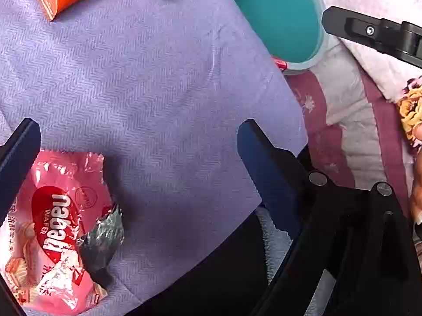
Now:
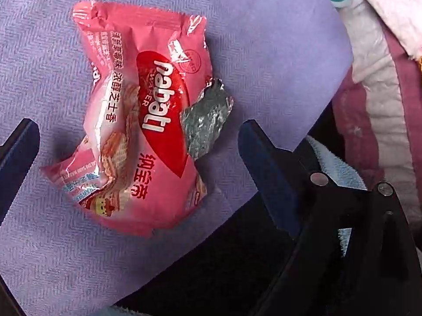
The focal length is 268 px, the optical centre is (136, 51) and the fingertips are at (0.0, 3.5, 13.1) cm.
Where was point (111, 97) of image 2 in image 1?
[8, 234]
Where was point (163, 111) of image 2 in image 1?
[61, 236]
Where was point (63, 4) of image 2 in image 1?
out of view
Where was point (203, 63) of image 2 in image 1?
[100, 197]
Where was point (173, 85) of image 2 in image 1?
[70, 216]
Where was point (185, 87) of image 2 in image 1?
[80, 218]
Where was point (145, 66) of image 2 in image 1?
[41, 203]
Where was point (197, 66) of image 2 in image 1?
[92, 201]
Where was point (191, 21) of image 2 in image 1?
[87, 159]
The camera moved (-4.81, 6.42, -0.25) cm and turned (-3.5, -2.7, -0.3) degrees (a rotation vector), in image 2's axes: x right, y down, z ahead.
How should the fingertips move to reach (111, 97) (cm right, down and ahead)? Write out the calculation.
Match in image 1: (8, 234)
Lens distortion: too large to triangulate
Depth ~ 10.9 cm
Right of the camera = (x - centre x) * depth / focal length = (111 - 136) * 10.9 / 268 = -1.0 cm
Down from the camera = (y - centre y) * depth / focal length = (97 - 51) * 10.9 / 268 = 1.9 cm
From the fingertips = (right, down, depth) - fingertips = (-1.0, 1.9, 10.9) - (0.0, 3.5, 13.1) = (-1.0, -1.6, -2.2) cm
Between the fingers? no
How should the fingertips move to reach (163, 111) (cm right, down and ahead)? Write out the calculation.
Match in image 1: (61, 236)
Lens distortion: too large to triangulate
Depth ~ 12.4 cm
Right of the camera = (x - centre x) * depth / focal length = (163 - 136) * 12.4 / 268 = 1.2 cm
Down from the camera = (y - centre y) * depth / focal length = (111 - 51) * 12.4 / 268 = 2.8 cm
From the fingertips = (right, down, depth) - fingertips = (1.2, 2.8, 12.4) - (0.0, 3.5, 13.1) = (1.2, -0.7, -0.7) cm
Between the fingers? yes
